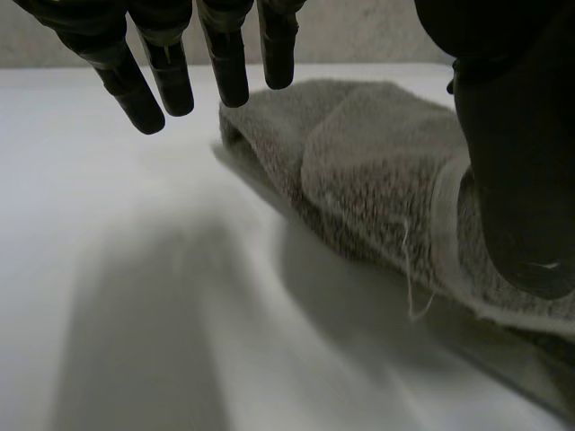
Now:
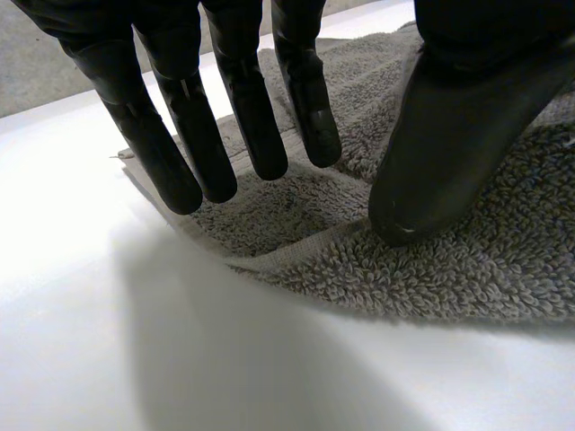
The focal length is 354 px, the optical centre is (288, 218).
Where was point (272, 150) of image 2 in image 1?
moved
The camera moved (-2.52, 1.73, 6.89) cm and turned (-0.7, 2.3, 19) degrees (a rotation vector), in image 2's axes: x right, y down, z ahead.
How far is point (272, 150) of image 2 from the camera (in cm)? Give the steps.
Match in image 1: it moved, so can't triangulate
Depth by eye ≈ 20.7 cm
